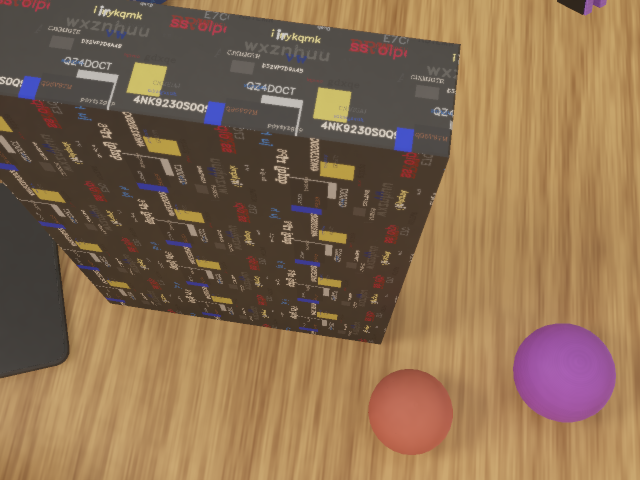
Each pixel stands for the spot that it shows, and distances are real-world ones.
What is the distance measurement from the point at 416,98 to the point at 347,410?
0.30 metres

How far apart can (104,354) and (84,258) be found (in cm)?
11.1

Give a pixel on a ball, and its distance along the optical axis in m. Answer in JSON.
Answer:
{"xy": [564, 372], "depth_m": 0.477}

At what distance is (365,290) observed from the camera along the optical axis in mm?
434

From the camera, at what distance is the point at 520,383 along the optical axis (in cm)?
50.0

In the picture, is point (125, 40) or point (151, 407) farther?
point (151, 407)

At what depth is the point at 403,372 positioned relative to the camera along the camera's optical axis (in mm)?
497

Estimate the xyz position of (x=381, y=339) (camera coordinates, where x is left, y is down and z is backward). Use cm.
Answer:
(-4.4, 7.1, -53.3)

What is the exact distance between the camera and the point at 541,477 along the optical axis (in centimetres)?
51.5

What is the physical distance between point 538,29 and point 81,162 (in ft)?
1.53

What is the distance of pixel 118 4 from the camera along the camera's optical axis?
29.7cm

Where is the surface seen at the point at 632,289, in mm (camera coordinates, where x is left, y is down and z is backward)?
(-238, 38, -566)

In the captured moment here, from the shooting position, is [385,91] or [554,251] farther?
[554,251]

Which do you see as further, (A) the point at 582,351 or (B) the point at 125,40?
(A) the point at 582,351

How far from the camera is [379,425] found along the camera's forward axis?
0.49 m

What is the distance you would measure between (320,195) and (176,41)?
0.09 metres

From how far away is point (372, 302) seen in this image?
0.45 metres

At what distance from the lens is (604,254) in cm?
57.6
